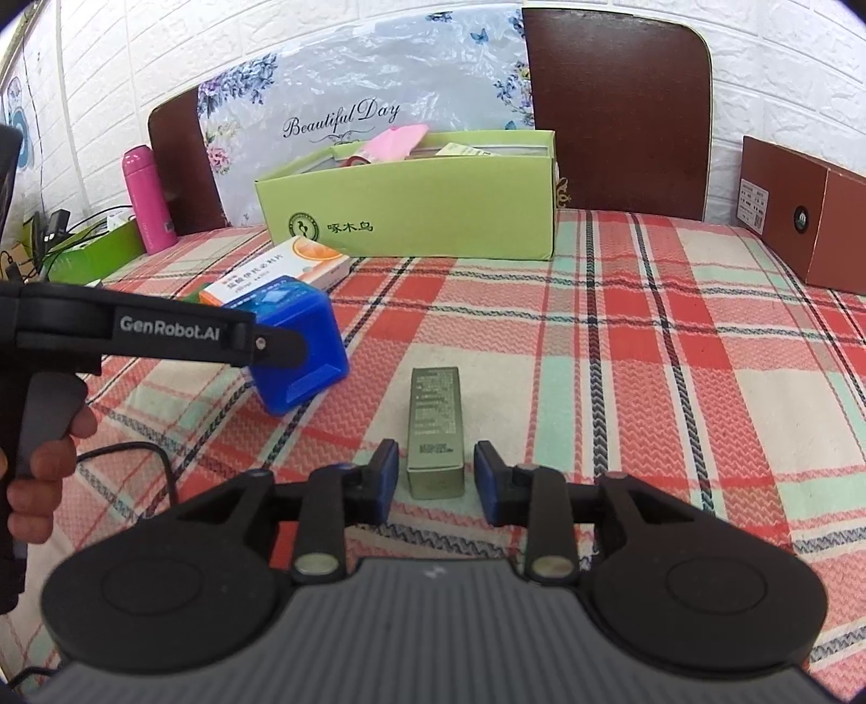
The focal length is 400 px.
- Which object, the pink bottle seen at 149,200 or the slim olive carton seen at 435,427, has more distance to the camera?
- The pink bottle.
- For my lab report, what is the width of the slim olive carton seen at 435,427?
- About 2.0 cm.
